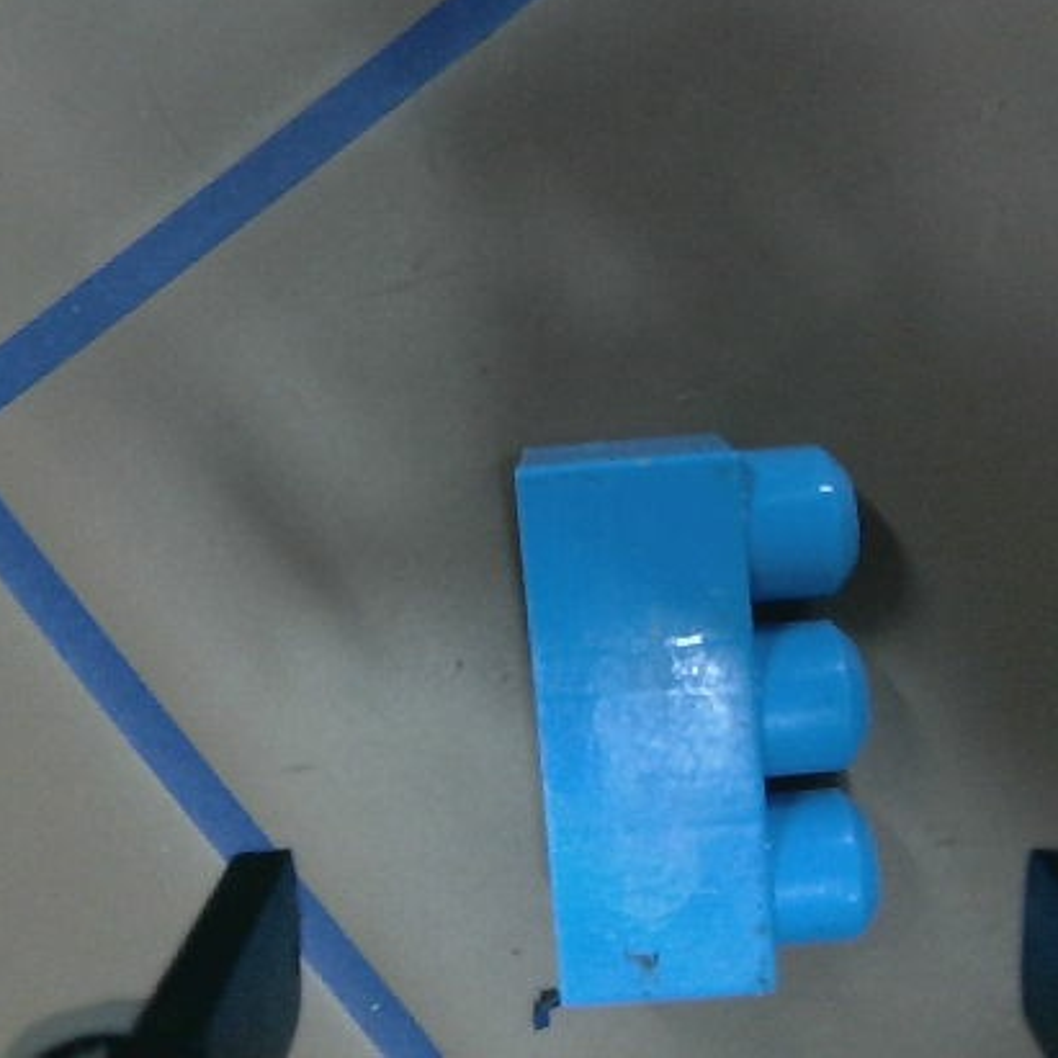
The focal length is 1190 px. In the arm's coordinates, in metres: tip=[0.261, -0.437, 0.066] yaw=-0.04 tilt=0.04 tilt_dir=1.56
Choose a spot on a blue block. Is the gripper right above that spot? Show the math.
Blue block: pixel (675, 704)
Spot straight below the gripper: (651, 769)
Error right in the image ≈ 0.004 m
Error up in the image ≈ 0.011 m
Image right, in the arm's axes = (cos(yaw), sin(yaw)) = (cos(-0.04), sin(-0.04)) = (0.999, -0.040)
Image up, in the arm's axes = (-sin(yaw), cos(yaw)) = (0.040, 0.999)
Move = error right × image right + error up × image up = 0.004 × (0.999, -0.040) + 0.011 × (0.040, 0.999) = (0.004, 0.011) m
Goal = tip + move = (0.261, -0.437) + (0.004, 0.011) = (0.265, -0.426) m
Distance to move = √(0.004² + 0.011²) = 0.012 m
Lined up (within 0.02 m)? 0.012 < 0.02, so yes
